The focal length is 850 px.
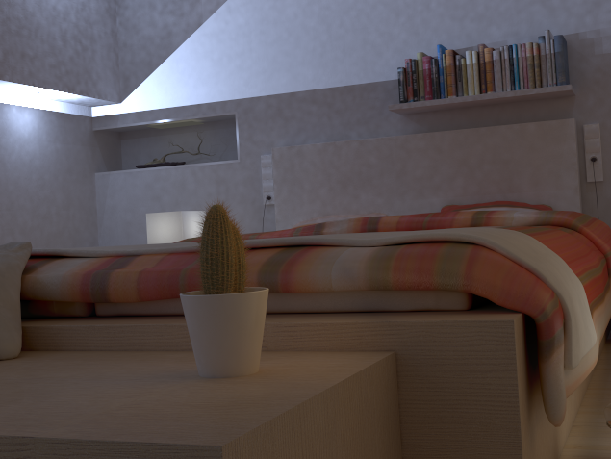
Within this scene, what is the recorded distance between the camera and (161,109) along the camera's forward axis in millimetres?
5199

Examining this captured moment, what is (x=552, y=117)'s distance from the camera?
4312 millimetres

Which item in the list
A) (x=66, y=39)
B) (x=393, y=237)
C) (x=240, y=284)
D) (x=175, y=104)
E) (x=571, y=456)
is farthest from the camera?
(x=175, y=104)

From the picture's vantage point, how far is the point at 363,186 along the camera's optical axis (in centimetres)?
460

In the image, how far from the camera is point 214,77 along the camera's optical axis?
199 inches

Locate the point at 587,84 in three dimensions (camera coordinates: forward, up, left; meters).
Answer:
(4.24, 0.73, -1.41)

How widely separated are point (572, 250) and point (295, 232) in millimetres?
1471

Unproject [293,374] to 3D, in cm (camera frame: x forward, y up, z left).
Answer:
(133, -22, 2)

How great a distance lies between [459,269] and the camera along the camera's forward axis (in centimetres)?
156

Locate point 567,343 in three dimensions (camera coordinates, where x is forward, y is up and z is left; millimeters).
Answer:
(1587, -210, -485)

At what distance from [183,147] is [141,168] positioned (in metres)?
0.35

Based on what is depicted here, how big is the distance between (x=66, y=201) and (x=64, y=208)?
0.05 metres

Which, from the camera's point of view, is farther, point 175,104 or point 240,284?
point 175,104

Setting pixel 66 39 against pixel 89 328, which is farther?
pixel 66 39

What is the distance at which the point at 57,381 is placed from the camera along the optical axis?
4.59 ft

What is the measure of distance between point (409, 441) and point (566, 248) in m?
1.09

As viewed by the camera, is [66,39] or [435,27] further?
[66,39]

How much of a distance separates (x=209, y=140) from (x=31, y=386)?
13.6 ft

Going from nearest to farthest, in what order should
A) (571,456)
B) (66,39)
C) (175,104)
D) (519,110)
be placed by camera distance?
(571,456)
(519,110)
(66,39)
(175,104)

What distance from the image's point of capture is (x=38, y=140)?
4.91m

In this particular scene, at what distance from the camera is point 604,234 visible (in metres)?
3.25

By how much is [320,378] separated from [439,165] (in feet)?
10.8

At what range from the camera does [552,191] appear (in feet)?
13.9
